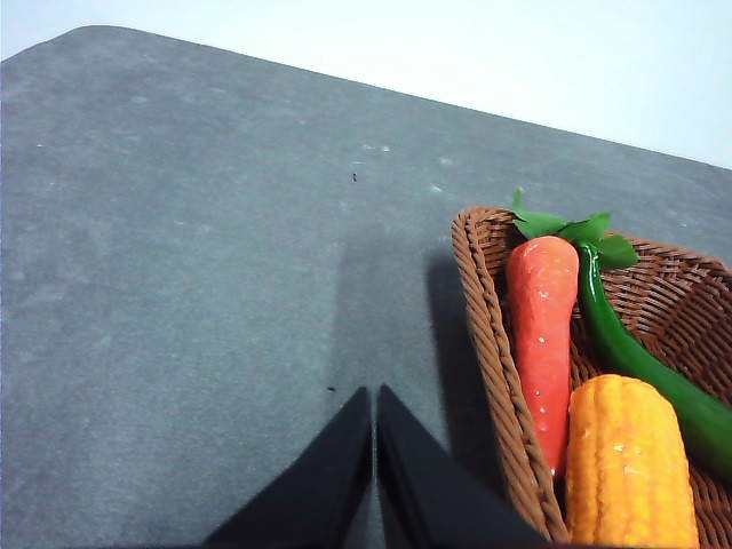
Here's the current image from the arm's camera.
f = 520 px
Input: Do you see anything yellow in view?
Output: Yes, there is.
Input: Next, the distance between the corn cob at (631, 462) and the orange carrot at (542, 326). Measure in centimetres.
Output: 8.5 centimetres
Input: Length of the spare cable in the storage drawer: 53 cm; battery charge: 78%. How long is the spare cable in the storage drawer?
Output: 53 cm
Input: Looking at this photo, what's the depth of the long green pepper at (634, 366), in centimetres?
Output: 29.1 centimetres
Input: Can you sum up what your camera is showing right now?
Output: A brown wicker basket holding what look like a carrot, a corn cob and a long green vegetable sits on the right side of a grey surface, with dark gripper fingers at the bottom.
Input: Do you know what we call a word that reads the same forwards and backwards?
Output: A word that reads the same in both directions is called a palindrome.
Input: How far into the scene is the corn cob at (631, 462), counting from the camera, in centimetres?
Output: 20.2 centimetres
